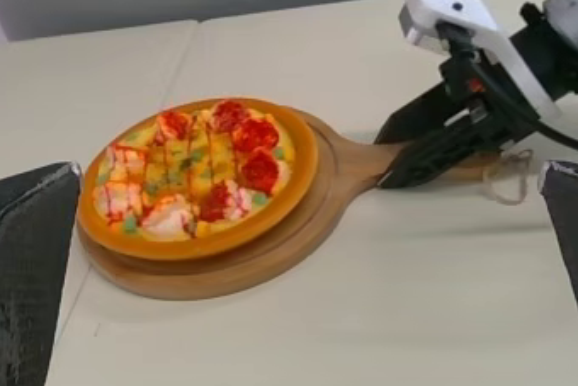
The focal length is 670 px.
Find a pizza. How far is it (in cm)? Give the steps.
Position in the image: (196, 170)
Edge pixels: (92, 192), (297, 153)
Apparent size = √((297 - 92)² + (192 - 153)²) = 209 px
Actual size ≈ 14.3 cm
Distance from the camera = focal length · actual size / apparent size = 670 · 14.3 / 209 = 45.8 cm
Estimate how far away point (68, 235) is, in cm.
9.9
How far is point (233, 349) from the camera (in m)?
0.370
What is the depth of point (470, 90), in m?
0.378
